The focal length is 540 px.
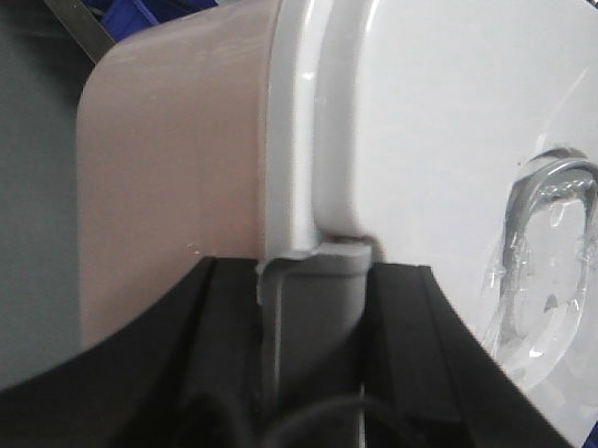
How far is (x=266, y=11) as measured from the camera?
0.118 m

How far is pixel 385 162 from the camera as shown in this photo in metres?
0.121

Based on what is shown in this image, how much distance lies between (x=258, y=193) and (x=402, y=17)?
0.050 m

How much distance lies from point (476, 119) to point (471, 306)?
0.195 ft

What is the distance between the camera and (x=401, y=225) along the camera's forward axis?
130 mm

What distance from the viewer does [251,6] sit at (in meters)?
0.124

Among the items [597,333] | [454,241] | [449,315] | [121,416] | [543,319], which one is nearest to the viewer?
[121,416]

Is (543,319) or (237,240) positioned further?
(543,319)

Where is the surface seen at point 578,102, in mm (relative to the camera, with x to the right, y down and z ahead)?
(104, -46, 201)

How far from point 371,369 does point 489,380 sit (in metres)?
0.021

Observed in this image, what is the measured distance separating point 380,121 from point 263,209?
0.032 m

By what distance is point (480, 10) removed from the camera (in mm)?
139

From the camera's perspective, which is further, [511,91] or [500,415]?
[511,91]

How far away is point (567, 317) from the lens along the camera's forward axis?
24.8 centimetres

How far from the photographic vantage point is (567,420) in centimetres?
27.8

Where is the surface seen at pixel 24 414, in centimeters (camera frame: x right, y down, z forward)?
(-3.1, 2.1, 6.4)

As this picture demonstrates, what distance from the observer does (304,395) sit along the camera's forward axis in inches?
4.08

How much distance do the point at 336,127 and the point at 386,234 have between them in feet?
0.089

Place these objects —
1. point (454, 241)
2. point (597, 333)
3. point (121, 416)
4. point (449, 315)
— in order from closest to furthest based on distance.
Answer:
point (121, 416)
point (449, 315)
point (454, 241)
point (597, 333)

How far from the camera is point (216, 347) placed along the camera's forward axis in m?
0.089

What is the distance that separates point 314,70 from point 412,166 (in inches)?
1.35

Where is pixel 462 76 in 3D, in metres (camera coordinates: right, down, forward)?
(0.043, -0.038, 0.140)
